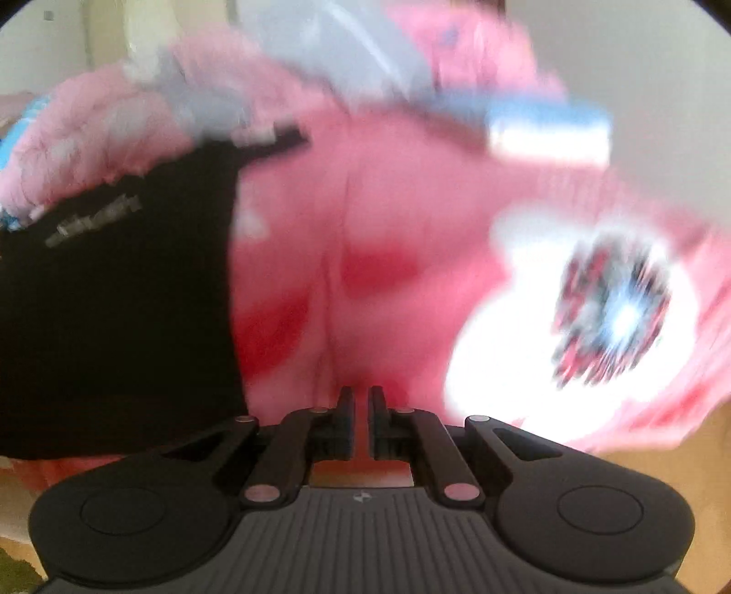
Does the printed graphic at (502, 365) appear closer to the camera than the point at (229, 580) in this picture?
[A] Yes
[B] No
B
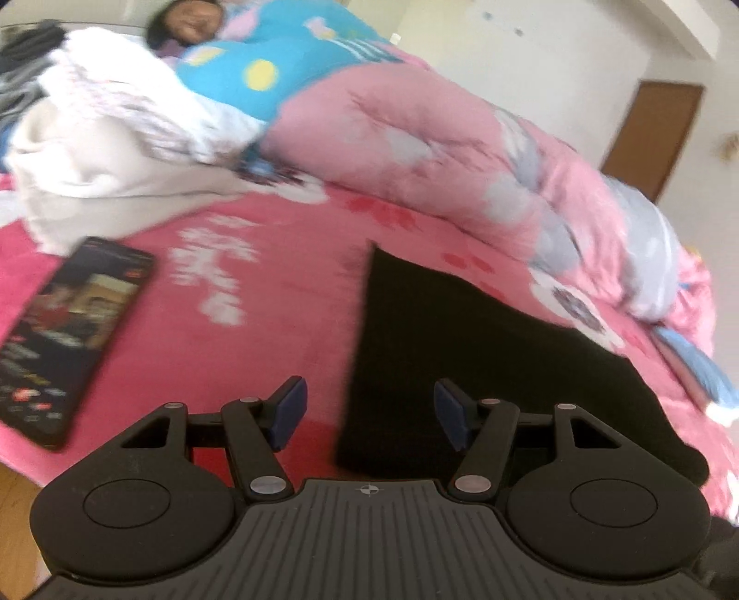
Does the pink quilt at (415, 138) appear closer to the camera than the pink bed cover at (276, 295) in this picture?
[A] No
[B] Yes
A
